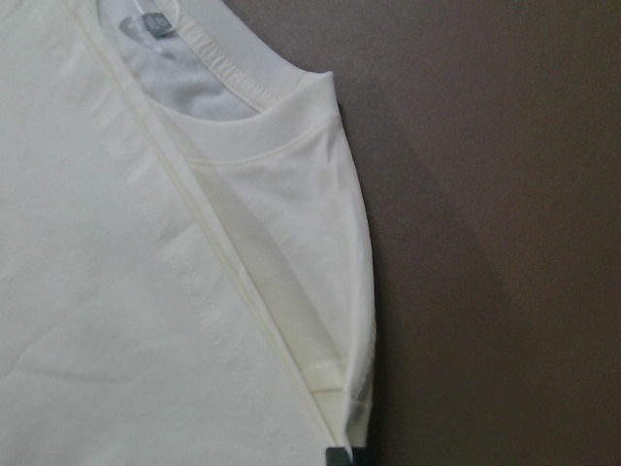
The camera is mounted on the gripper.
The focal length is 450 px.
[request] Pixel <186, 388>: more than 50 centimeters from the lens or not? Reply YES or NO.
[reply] NO.
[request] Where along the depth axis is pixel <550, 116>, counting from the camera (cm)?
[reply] 20.0 centimeters.
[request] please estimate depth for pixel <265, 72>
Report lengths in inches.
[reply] 8.6 inches.
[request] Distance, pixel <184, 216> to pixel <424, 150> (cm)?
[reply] 11.6 centimeters.
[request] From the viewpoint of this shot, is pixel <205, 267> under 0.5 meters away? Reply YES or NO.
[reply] YES.
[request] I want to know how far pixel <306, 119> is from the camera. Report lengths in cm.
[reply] 21.3 centimeters.
